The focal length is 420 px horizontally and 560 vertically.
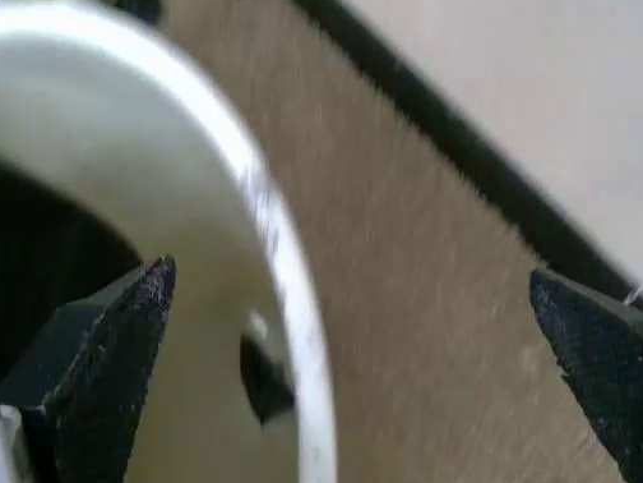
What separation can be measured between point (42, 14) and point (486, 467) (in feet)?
1.261

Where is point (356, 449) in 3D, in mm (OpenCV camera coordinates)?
(31, 140, 369)

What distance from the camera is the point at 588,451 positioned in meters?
0.351

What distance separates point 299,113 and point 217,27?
13.1cm

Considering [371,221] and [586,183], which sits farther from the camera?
[371,221]

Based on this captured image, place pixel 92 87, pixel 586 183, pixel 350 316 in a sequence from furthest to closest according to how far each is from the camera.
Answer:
pixel 350 316 → pixel 586 183 → pixel 92 87

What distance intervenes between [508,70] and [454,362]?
0.614ft

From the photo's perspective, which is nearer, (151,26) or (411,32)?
(411,32)

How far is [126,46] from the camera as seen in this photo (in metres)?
0.151

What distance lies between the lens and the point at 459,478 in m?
0.356

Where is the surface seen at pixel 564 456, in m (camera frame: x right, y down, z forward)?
(0.204, 0.136, 0.352)

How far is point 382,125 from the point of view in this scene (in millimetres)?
430

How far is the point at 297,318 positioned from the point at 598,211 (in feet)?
0.936

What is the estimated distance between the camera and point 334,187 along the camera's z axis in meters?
0.423

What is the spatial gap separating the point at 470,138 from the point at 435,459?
21.4cm

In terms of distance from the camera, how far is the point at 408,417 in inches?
14.62

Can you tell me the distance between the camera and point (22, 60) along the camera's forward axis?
16.1 centimetres

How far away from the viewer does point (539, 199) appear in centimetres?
35.3

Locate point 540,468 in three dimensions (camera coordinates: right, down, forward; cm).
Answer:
(18.4, 14.4, 35.2)

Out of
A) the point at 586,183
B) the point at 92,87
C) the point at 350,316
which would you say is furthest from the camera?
the point at 350,316

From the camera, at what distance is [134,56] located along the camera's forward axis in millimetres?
150

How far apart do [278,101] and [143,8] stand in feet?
0.637

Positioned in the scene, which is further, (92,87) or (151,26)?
(151,26)
